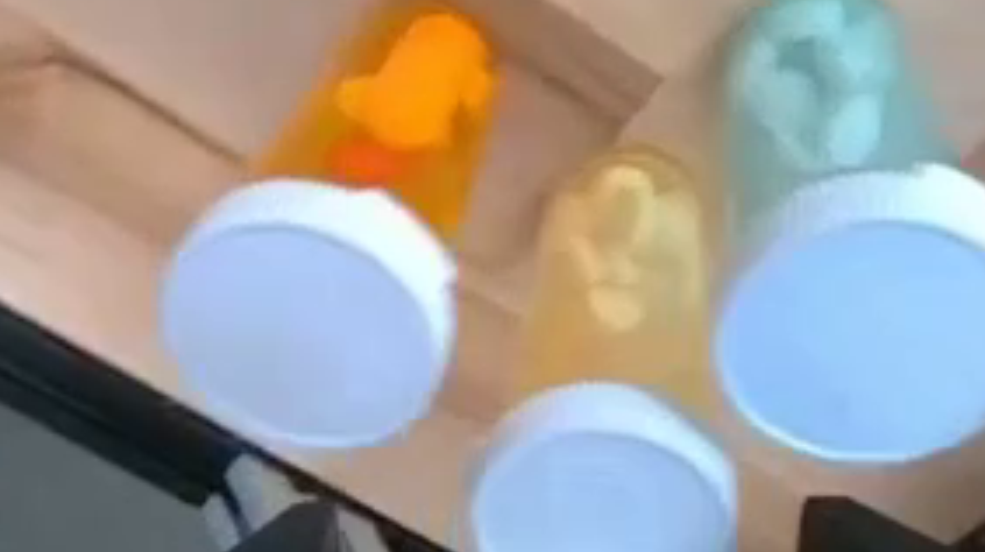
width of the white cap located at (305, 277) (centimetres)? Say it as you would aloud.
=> three centimetres
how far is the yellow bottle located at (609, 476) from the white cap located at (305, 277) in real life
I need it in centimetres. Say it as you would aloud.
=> three centimetres
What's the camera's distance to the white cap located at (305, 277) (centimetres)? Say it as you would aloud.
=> ten centimetres
